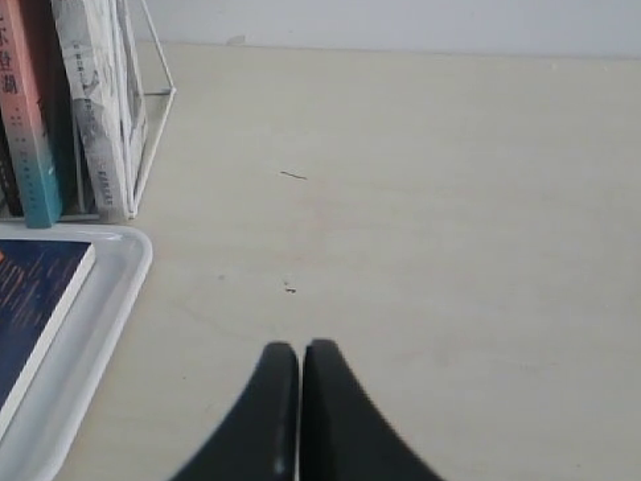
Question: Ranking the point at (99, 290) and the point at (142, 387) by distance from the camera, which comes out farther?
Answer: the point at (99, 290)

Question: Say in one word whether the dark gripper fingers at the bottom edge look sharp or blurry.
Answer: Blurry

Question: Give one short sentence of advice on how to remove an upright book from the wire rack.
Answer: Grip the book firmly by its spine and pull it out slowly so the others don't topple.

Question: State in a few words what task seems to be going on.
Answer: Sorting or shelving books

